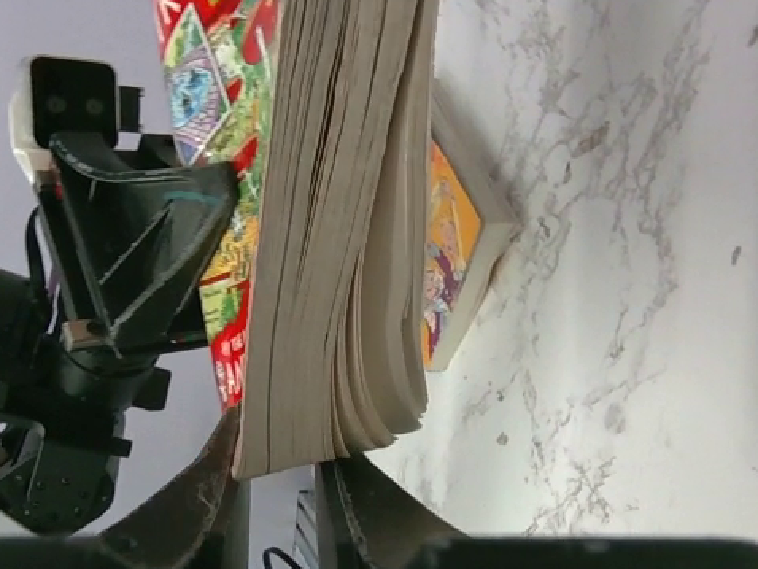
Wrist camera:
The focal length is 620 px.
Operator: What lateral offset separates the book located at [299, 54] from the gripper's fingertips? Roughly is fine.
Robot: Something like 3 mm to the right.
